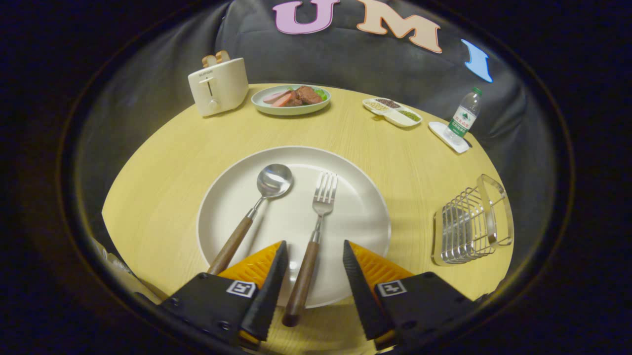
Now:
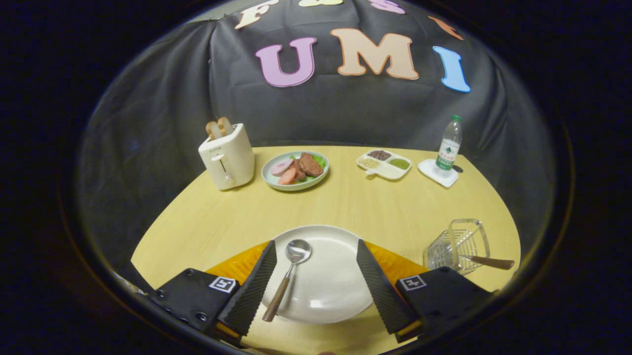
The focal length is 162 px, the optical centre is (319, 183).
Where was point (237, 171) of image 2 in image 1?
[225, 96]
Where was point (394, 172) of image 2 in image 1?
[404, 120]
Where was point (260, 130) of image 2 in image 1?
[261, 71]
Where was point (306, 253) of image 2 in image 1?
[284, 184]
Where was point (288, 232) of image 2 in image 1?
[268, 152]
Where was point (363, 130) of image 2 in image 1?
[374, 81]
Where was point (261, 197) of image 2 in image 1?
[246, 122]
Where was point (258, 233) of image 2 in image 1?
[233, 155]
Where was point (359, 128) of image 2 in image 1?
[370, 78]
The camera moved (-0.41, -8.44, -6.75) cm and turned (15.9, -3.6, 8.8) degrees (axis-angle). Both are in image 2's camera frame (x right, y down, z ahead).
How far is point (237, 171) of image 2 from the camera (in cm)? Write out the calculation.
In image 1: (225, 96)
Lens distortion: too large to triangulate
Depth by eye ~ 44.1 cm
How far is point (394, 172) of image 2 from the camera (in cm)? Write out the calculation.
In image 1: (404, 120)
Lens distortion: too large to triangulate
Depth by eye ~ 46.9 cm
